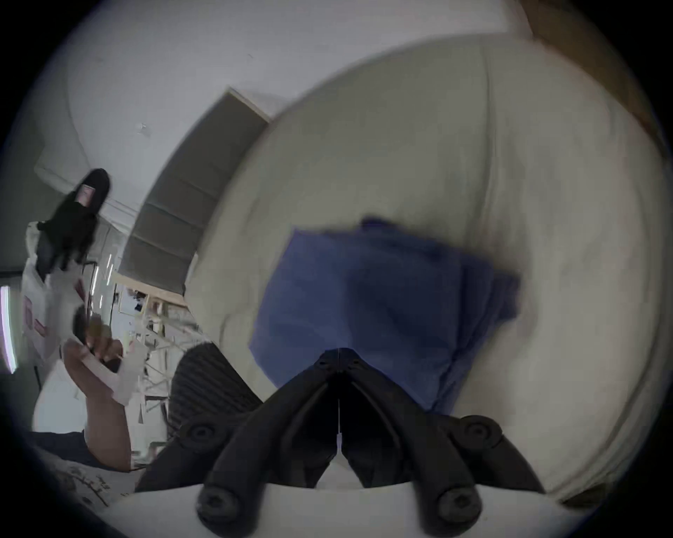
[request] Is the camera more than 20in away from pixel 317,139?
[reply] no
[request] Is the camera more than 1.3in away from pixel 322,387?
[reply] yes
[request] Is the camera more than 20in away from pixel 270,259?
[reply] no
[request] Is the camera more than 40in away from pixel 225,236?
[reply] no
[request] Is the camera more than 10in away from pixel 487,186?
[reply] no
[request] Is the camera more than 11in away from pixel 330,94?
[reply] yes
